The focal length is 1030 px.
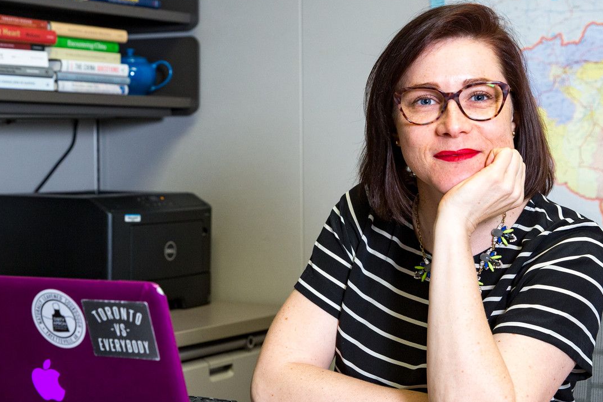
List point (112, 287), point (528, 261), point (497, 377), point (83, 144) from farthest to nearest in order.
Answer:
point (83, 144)
point (528, 261)
point (497, 377)
point (112, 287)

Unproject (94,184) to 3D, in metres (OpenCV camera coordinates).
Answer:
(-0.64, -0.05, 3.17)

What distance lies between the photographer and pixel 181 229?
272 cm

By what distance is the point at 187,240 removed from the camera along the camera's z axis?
9.01ft

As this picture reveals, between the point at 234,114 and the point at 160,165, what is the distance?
315 mm

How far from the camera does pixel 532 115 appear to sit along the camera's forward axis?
62.9 inches

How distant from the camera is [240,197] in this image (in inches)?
116

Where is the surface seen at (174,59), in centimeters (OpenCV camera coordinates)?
(-37, -41, 300)

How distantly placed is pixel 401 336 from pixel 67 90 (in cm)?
138

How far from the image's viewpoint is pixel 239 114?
2914mm

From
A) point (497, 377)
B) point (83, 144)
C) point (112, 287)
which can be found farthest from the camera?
point (83, 144)

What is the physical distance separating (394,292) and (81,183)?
177 cm

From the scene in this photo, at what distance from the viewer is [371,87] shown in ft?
5.43

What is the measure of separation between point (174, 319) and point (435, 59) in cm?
128

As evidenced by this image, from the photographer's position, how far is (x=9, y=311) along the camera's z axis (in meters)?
0.97

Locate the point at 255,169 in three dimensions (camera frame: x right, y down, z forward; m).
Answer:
(-0.13, -0.09, 2.90)

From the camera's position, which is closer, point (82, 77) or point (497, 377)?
point (497, 377)

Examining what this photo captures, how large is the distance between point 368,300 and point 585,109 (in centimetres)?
109

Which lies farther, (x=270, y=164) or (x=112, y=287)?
(x=270, y=164)

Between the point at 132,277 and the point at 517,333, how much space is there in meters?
1.42

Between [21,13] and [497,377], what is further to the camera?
[21,13]

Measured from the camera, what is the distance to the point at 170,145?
306 centimetres

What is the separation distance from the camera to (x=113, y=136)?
10.3ft
